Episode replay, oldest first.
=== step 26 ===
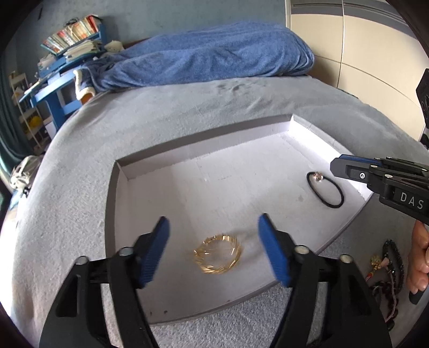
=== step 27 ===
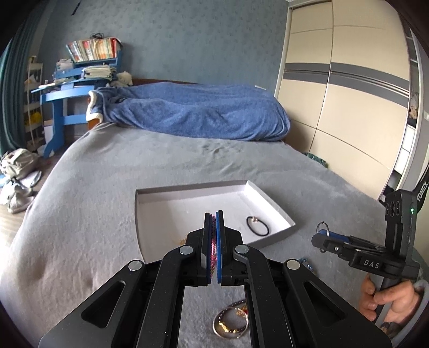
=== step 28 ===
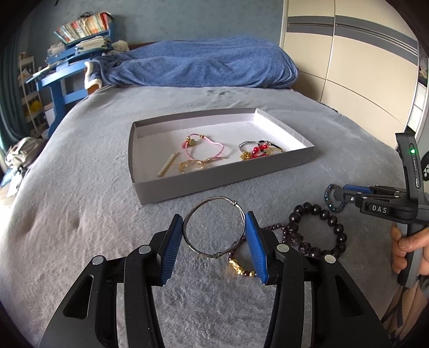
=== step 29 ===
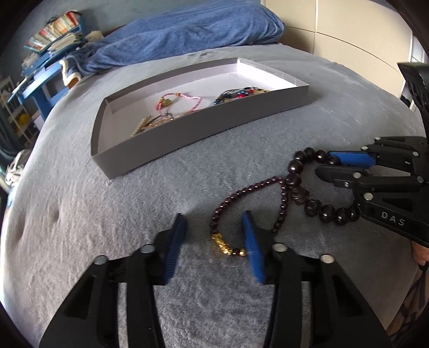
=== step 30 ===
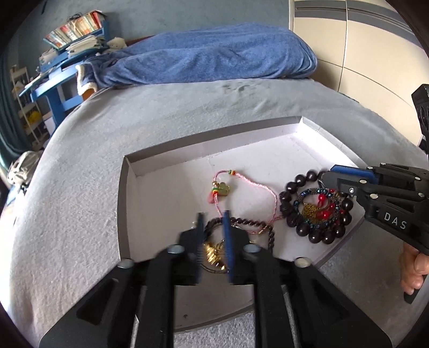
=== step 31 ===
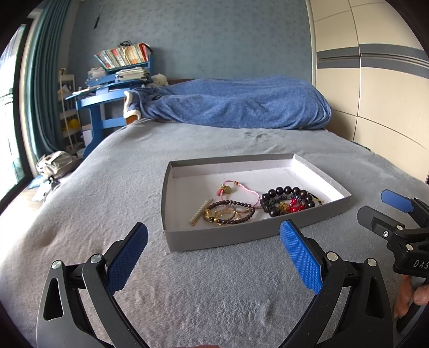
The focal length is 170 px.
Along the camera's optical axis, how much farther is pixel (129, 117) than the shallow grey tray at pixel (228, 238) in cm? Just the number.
71
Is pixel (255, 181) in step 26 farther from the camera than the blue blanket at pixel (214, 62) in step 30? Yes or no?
No.
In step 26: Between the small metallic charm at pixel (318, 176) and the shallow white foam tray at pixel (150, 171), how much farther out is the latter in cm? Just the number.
3
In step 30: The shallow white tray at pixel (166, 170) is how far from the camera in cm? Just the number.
21
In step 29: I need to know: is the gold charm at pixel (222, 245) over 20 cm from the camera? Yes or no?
No.
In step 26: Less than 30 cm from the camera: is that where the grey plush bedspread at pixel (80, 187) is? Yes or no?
Yes.
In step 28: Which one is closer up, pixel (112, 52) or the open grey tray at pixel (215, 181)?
open grey tray at pixel (215, 181)
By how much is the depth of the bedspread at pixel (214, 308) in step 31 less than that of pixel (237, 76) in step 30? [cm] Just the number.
61
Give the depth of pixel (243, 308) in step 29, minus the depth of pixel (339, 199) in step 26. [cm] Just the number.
-8
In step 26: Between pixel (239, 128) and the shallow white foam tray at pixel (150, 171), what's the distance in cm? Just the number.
14
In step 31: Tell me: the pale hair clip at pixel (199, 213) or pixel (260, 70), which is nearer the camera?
pale hair clip at pixel (199, 213)
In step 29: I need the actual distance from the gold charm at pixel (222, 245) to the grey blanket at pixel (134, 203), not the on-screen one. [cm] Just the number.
8
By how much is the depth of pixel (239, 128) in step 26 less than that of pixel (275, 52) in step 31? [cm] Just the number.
118
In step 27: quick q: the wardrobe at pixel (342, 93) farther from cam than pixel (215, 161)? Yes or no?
Yes.
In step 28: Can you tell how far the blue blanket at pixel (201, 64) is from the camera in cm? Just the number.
80
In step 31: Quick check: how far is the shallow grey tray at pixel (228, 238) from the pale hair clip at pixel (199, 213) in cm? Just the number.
7
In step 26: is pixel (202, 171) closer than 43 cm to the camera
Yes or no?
Yes.
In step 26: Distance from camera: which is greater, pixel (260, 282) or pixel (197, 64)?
pixel (197, 64)
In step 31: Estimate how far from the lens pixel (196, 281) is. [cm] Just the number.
14
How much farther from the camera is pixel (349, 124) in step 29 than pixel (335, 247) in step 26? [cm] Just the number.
6
